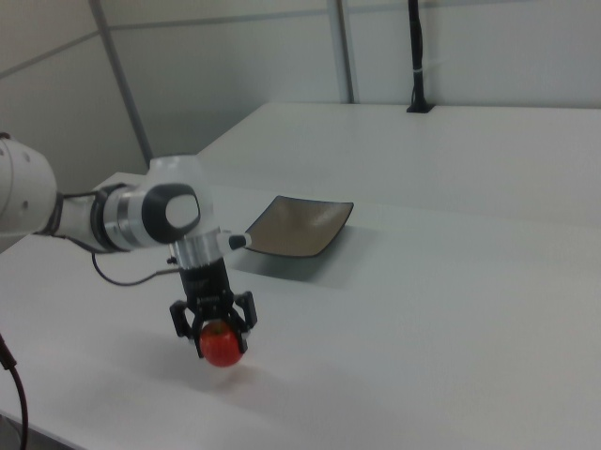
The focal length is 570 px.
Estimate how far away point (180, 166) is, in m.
0.864
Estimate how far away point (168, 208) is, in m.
0.804
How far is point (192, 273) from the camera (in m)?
0.906
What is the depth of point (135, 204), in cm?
79.1
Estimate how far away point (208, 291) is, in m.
0.914
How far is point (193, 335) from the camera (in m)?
0.965
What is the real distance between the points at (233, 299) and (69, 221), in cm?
28.5
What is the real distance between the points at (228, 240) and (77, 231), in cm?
23.1
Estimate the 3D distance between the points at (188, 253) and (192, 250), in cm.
0.8
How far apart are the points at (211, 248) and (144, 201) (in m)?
0.155
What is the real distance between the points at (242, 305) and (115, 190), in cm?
27.1
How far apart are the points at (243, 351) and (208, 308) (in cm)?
9.3
